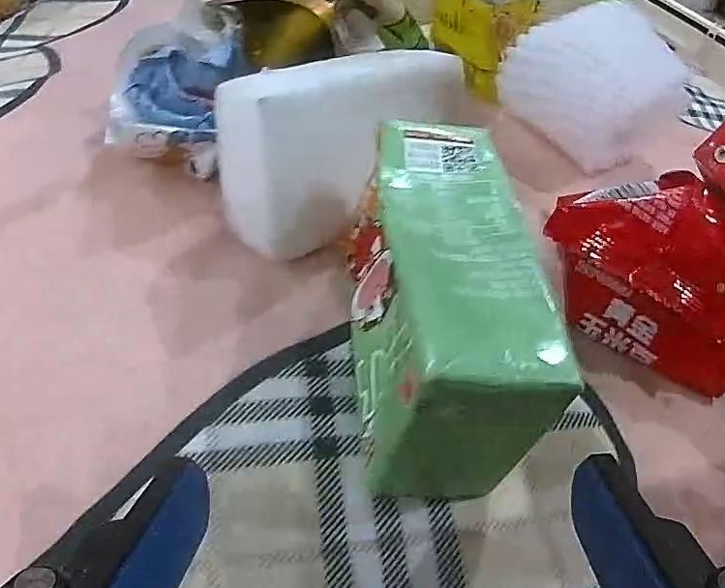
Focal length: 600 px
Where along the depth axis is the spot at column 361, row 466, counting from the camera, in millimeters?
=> about 134 mm
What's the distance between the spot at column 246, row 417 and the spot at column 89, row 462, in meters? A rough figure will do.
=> about 0.04 m
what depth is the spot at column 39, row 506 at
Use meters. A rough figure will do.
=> about 0.12 m
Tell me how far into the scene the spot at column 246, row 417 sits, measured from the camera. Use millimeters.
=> about 140 mm
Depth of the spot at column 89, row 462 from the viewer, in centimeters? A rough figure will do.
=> about 13 cm
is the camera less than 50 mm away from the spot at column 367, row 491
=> no
